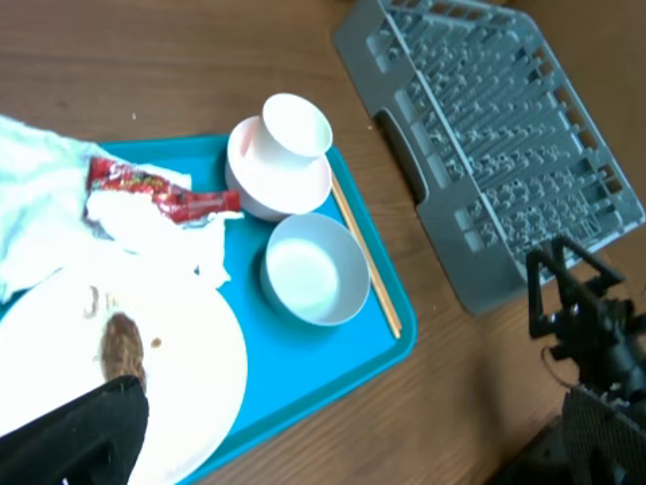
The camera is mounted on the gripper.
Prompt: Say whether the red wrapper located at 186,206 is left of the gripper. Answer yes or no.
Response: yes

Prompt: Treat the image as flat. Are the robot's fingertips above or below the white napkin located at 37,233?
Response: below

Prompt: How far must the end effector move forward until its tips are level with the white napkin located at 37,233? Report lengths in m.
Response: approx. 0.240 metres

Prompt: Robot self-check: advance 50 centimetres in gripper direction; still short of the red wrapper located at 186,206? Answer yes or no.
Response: no

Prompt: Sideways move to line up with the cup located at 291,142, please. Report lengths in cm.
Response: left 6.5 centimetres

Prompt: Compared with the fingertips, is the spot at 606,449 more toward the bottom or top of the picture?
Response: bottom

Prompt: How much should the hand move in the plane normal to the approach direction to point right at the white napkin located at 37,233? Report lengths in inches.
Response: left 10.0 inches / down 2.8 inches

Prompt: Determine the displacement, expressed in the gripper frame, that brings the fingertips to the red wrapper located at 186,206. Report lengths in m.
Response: left 0.157 metres / down 0.074 metres / forward 0.304 metres

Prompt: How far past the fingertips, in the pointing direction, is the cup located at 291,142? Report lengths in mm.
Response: approx. 360 millimetres

